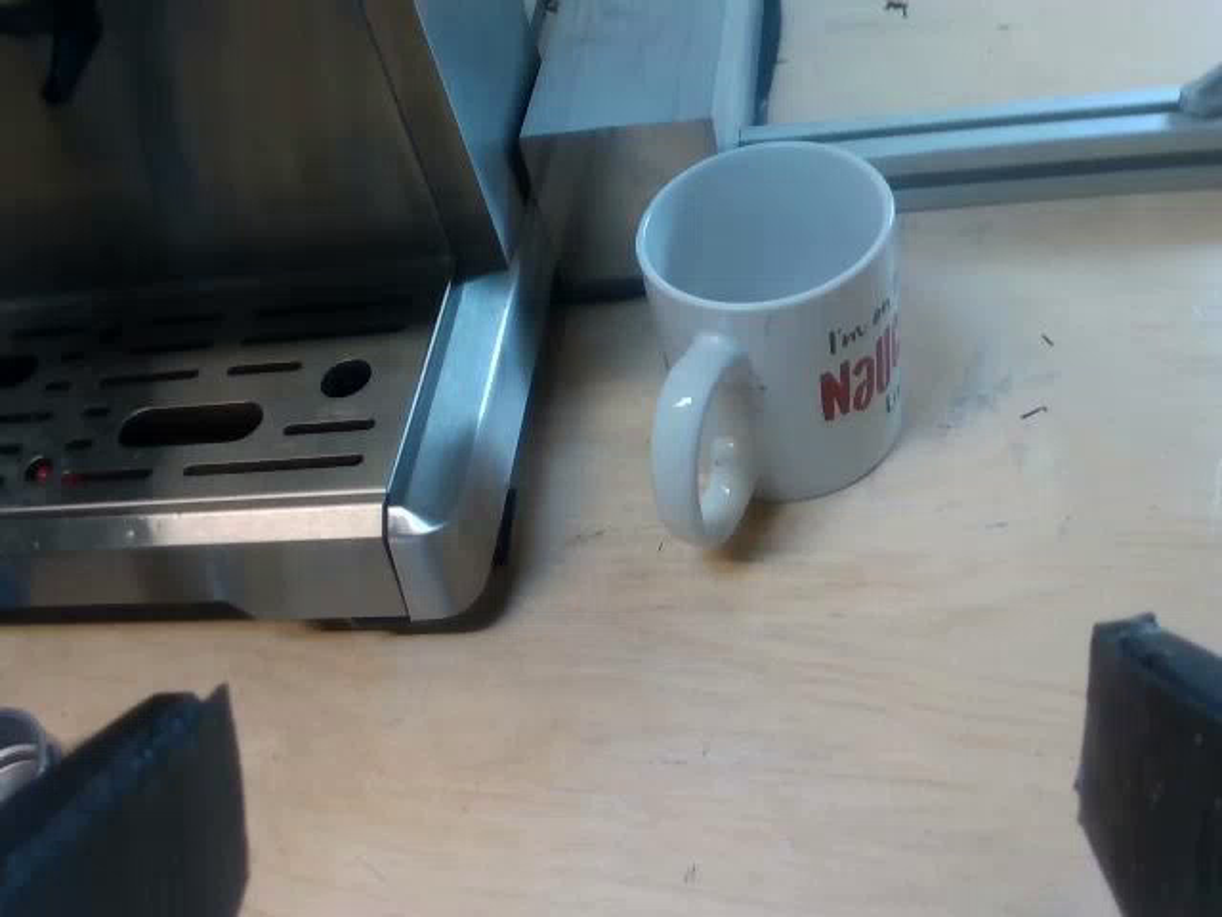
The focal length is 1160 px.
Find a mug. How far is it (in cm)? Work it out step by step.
Location: (766, 247)
Opposite edges: (759, 146), (785, 499)
Span in pixels = sqrt((785 - 759)^2 + (499 - 146)^2) = 354 px
Actual span ≈ 12.0 cm
Depth = focal length * actual span / span in pixels = 1160 * 12.0 / 354 = 39.3 cm
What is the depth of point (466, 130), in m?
0.412
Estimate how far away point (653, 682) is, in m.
0.378
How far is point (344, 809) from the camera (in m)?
0.372
